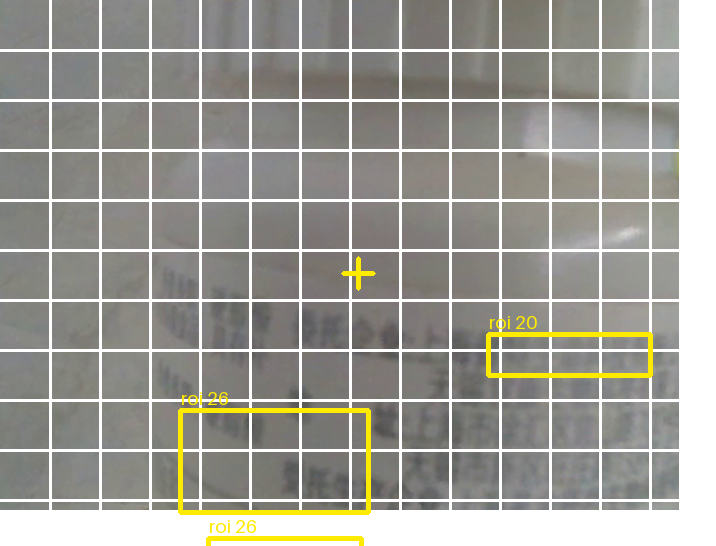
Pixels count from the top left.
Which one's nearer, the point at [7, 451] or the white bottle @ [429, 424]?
The white bottle @ [429, 424].
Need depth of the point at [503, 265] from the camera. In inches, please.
Approx. 1.8 inches.
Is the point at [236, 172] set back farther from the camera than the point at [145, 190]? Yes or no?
No.
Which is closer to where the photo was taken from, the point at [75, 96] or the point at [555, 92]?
The point at [555, 92].
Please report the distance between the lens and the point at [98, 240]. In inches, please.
Approx. 12.3 inches.
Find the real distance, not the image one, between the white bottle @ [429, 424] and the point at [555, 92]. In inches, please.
Approx. 0.9 inches.
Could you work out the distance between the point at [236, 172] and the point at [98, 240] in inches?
Approx. 10.9 inches.
